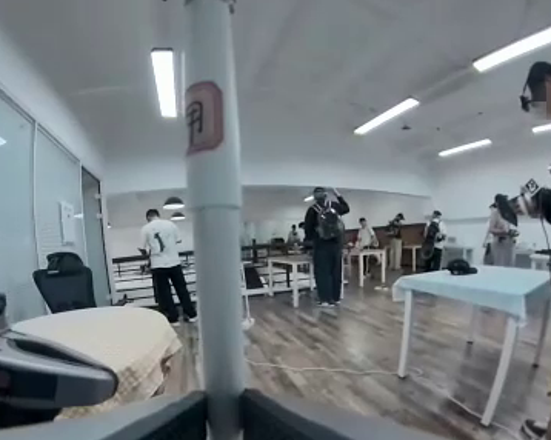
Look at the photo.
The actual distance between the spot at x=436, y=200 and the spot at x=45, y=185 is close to 27.2 ft.
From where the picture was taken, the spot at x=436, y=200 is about 21.0 ft away.
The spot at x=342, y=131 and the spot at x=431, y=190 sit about 10.8 ft from each other.
